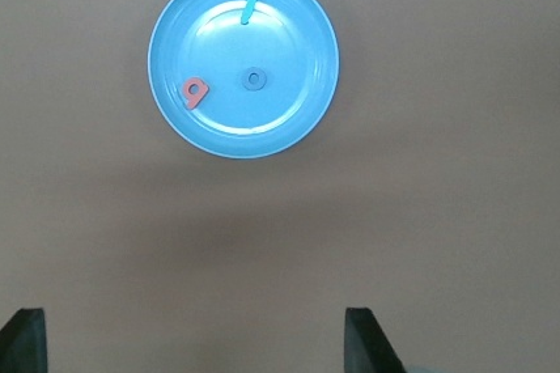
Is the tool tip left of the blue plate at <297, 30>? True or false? true
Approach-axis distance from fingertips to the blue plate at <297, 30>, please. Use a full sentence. Ignoring sideways offset, the blue plate at <297, 30> is ahead of the fingertips along the gripper's axis by 38.2 cm.
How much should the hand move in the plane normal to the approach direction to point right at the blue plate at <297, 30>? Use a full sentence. The in-plane displacement from the gripper axis to the blue plate at <297, 30> amounts to 8.1 cm right and 13.1 cm up.
